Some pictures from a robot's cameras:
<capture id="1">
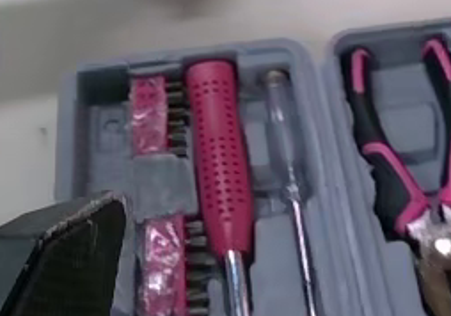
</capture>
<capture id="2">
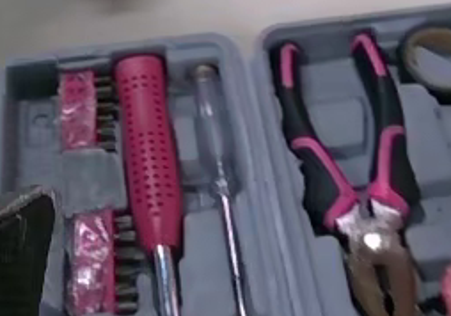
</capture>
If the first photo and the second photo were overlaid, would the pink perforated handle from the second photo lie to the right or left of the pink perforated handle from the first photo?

left

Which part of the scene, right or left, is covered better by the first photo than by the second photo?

left

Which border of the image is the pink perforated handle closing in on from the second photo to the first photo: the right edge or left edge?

right edge

